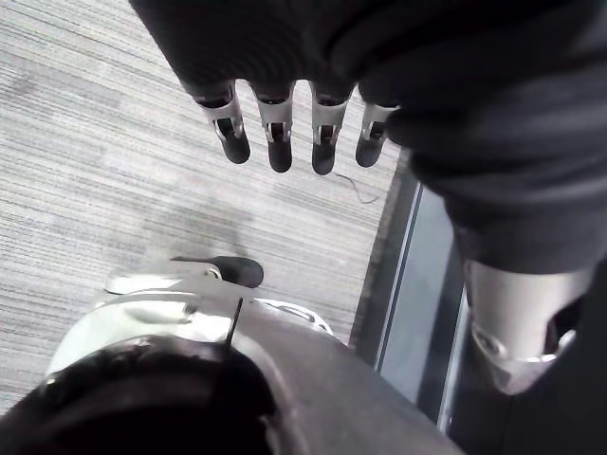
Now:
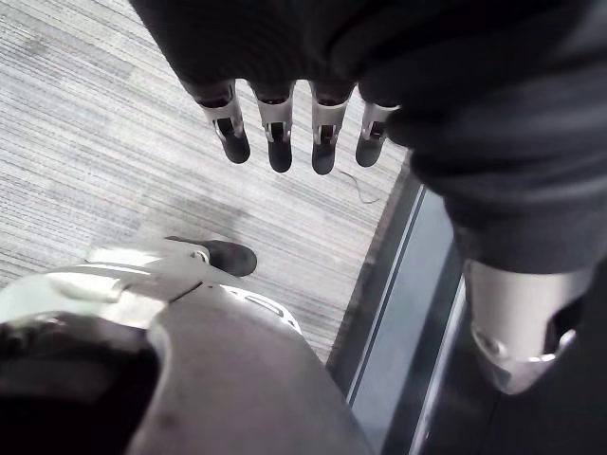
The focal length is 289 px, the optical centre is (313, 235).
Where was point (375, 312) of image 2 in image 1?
[385, 310]
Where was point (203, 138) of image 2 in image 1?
[198, 157]
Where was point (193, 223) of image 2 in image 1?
[196, 241]
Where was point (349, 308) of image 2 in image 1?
[359, 309]
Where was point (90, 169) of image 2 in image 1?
[91, 199]
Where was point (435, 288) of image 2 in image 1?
[443, 281]
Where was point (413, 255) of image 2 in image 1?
[418, 251]
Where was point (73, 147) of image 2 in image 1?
[72, 180]
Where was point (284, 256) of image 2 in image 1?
[289, 264]
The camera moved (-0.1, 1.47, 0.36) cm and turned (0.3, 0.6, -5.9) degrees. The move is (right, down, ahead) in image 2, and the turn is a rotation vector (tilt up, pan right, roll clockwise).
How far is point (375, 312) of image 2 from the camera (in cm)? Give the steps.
Match in image 1: (385, 310)
Lens distortion: small
Corrected for the turn = (385, 310) rotated by (-0.3, -0.6, 5.9) degrees = (374, 318)
Shift in y = 318 - 312 = 6 px, too small to triangulate
Estimated depth ≈ 56.9 cm
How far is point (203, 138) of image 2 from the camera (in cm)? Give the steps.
Match in image 1: (198, 157)
Lens distortion: small
Corrected for the turn = (198, 157) rotated by (-0.3, -0.6, 5.9) degrees = (203, 147)
Shift in y = 147 - 138 = 9 px, too small to triangulate
Estimated depth ≈ 53.8 cm
